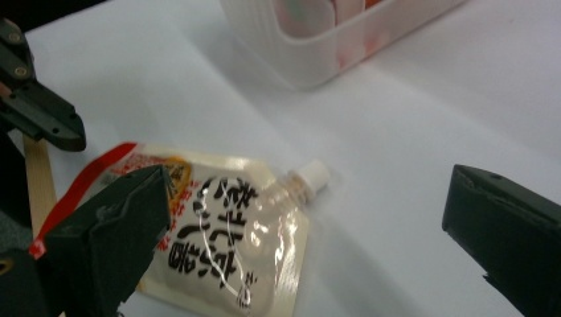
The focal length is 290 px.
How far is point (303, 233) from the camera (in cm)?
15.6
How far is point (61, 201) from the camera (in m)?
0.18
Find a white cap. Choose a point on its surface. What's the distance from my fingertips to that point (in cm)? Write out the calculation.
Where the fingertips would meet: pixel (302, 174), depth ≈ 11.2 cm
White cap: pixel (312, 173), depth ≈ 16.7 cm
Ahead = object depth - fingertip depth = 16.7 - 11.2 = 5.5 cm
Right of the fingertips ≈ 1.0 cm
Down from the fingertips ≈ 0.3 cm
Straight-line distance = sqrt(ahead^2 + right^2 + down^2) = sqrt(5.5^2 + 1.0^2 + 0.3^2) = 5.6 cm
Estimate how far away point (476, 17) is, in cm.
24.4
